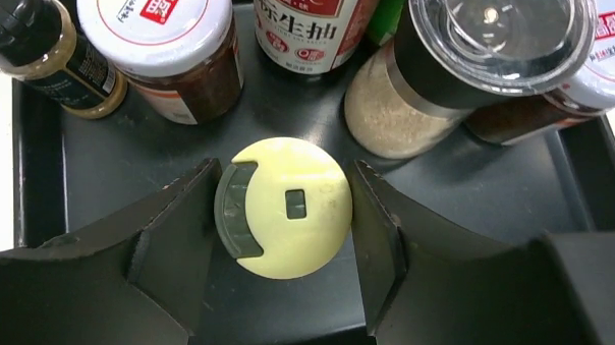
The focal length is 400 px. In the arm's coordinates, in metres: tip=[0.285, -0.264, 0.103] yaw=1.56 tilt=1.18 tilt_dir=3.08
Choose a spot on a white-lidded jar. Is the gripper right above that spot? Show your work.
White-lidded jar: pixel (155, 11)
Spot straight below the gripper: (283, 168)
Gap right in the image ≈ -0.053 m
Gap up in the image ≈ 0.062 m
Image right, in the arm's axes = (cos(yaw), sin(yaw)) = (cos(1.56), sin(1.56)) = (0.011, 1.000)
Image up, in the arm's axes = (-sin(yaw), cos(yaw)) = (-1.000, 0.011)
Move = gap right * image right + gap up * image up = -0.053 * (0.011, 1.000) + 0.062 * (-1.000, 0.011) = (-0.063, -0.052) m
New position = tip + move = (0.285, -0.264) + (-0.063, -0.052) = (0.222, -0.316) m
Distance to move = sqrt((-0.063)^2 + (-0.052)^2) = 0.082 m
Lined up (within 0.02 m)? 0.082 >= 0.02, so no
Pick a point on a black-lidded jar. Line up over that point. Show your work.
Black-lidded jar: pixel (29, 38)
Spot straight below the gripper: (283, 168)
Gap right in the image ≈ -0.100 m
Gap up in the image ≈ 0.050 m
Image right, in the arm's axes = (cos(yaw), sin(yaw)) = (cos(1.56), sin(1.56)) = (0.011, 1.000)
Image up, in the arm's axes = (-sin(yaw), cos(yaw)) = (-1.000, 0.011)
Move = gap right * image right + gap up * image up = -0.100 * (0.011, 1.000) + 0.050 * (-1.000, 0.011) = (-0.051, -0.099) m
New position = tip + move = (0.285, -0.264) + (-0.051, -0.099) = (0.234, -0.363) m
Distance to move = sqrt((-0.051)^2 + (-0.099)^2) = 0.111 m
Lined up before moving (within 0.02 m)? 0.111 >= 0.02, so no
